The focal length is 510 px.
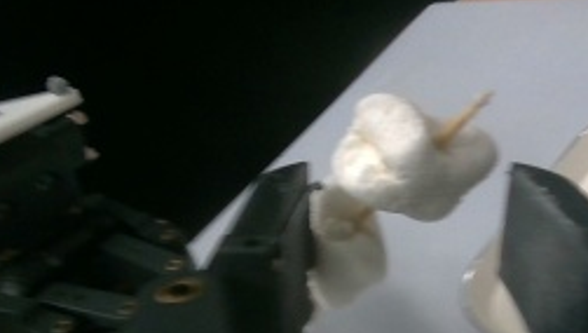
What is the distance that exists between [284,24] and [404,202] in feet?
3.774

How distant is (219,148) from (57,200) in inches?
39.66

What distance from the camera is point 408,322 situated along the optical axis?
0.284 meters

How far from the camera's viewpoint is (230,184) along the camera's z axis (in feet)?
4.064

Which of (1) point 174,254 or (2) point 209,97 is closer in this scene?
(1) point 174,254

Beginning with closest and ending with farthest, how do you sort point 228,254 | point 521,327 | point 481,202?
point 228,254, point 521,327, point 481,202

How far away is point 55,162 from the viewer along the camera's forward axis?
20.1 centimetres

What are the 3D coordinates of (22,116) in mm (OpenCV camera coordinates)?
(-92, -17, 187)

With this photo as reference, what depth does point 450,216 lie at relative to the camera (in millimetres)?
320

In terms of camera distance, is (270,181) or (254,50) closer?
(270,181)

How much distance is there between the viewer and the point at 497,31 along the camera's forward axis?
0.441m

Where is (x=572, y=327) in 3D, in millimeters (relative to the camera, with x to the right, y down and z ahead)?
(43, 25, 72)

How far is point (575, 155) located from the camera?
0.264 m

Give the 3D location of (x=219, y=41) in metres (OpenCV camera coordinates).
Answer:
(-0.160, -0.275, 1.154)

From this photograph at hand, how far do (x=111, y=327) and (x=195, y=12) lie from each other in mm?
1025

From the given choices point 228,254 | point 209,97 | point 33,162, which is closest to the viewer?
point 228,254

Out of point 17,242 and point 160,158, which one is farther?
point 160,158

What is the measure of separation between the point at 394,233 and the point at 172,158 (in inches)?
35.69

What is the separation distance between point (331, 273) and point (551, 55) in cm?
33.2

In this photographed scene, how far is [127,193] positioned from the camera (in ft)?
3.858

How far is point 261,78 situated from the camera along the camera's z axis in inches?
47.36

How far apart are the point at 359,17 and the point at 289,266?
1.235 m

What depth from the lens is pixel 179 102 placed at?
3.800 ft
